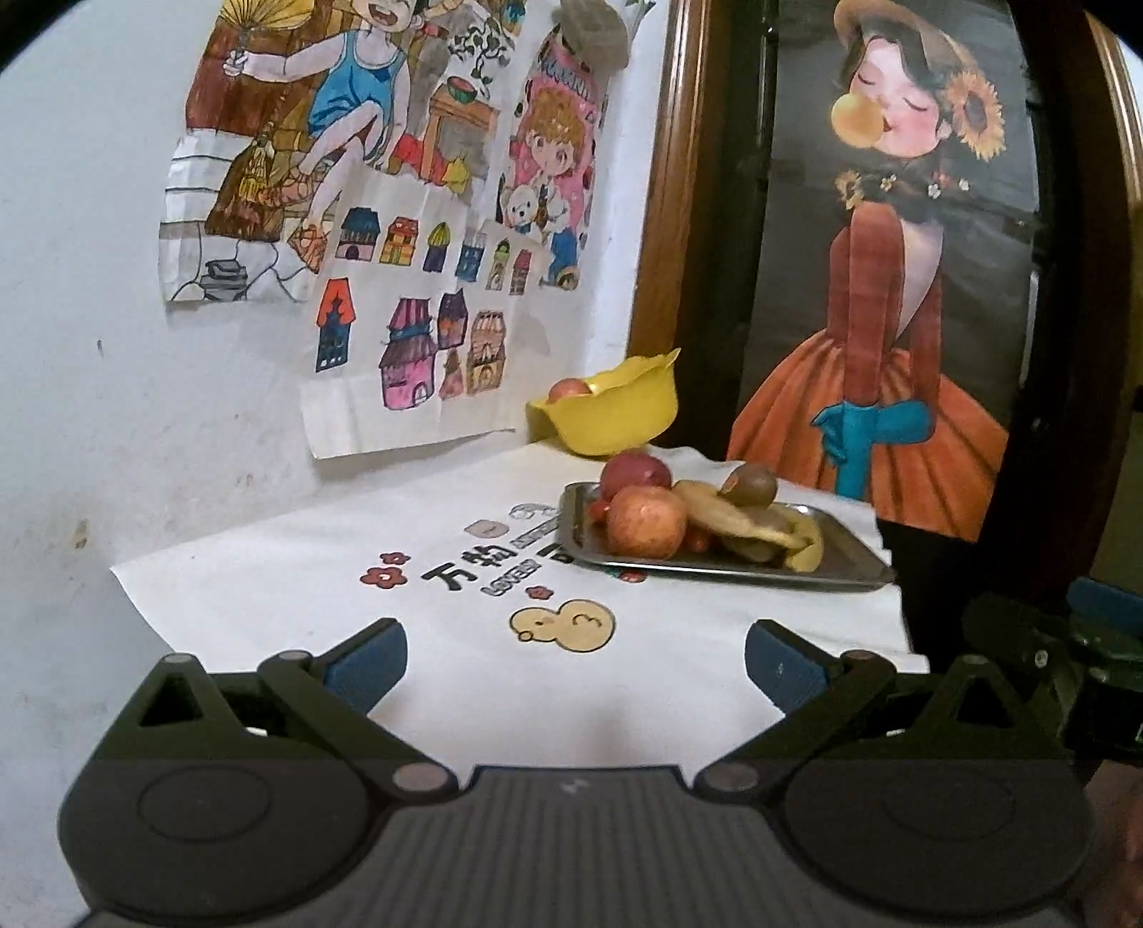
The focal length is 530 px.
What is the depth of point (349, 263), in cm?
39.8
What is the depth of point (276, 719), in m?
0.080
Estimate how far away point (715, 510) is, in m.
0.423
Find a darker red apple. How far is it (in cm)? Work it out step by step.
Pixel: (634, 473)
Edges: (599, 481), (666, 464)
Span in pixels = sqrt((666 - 599)**2 + (481 - 464)**2) = 69 px
Real span ~ 6.5 cm
Distance = focal length * real span / span in pixels = 530 * 6.5 / 69 = 49.9 cm
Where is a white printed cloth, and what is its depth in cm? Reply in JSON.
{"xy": [443, 572], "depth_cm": 36.5}
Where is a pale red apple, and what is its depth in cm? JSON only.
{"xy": [647, 530], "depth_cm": 40.9}
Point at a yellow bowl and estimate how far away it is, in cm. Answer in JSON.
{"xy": [619, 418], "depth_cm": 67.5}
